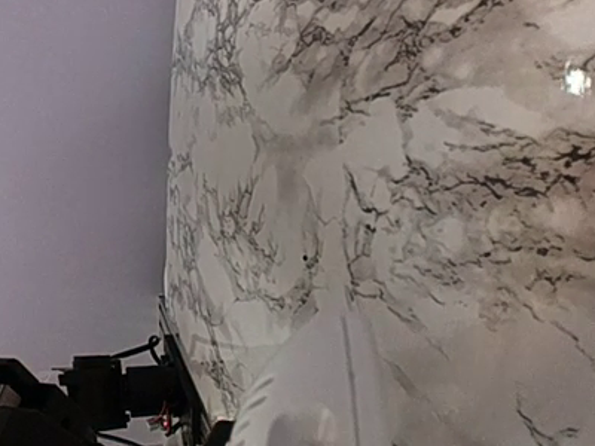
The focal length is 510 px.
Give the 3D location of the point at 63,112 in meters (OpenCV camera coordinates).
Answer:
(-0.334, -0.154, 0.666)

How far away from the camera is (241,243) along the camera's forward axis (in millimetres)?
338

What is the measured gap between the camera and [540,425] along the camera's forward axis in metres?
0.108

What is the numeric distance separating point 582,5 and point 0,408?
195 millimetres

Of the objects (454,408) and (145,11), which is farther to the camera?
(145,11)

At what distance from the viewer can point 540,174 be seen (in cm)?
11.0

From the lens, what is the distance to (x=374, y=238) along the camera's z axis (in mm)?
182

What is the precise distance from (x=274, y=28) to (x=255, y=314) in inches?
6.72

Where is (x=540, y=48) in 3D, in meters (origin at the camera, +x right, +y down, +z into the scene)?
(0.058, -0.040, 0.106)

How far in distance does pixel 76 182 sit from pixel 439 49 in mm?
656

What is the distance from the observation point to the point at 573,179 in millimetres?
101

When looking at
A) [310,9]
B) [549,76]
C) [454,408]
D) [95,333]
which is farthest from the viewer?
[95,333]

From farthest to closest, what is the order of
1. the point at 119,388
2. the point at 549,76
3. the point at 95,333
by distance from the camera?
the point at 95,333 > the point at 119,388 > the point at 549,76

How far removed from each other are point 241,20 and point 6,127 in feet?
1.585

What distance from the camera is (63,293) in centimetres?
72.2

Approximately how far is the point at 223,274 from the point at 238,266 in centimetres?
4.4

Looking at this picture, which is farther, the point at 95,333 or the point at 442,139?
the point at 95,333

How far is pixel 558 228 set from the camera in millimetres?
105

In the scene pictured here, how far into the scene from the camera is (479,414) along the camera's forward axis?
0.129 meters

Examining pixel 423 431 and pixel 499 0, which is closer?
pixel 499 0

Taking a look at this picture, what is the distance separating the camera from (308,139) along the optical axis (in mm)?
233

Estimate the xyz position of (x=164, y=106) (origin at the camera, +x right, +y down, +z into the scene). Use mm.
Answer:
(-192, -167, 707)

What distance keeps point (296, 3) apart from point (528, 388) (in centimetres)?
20.9
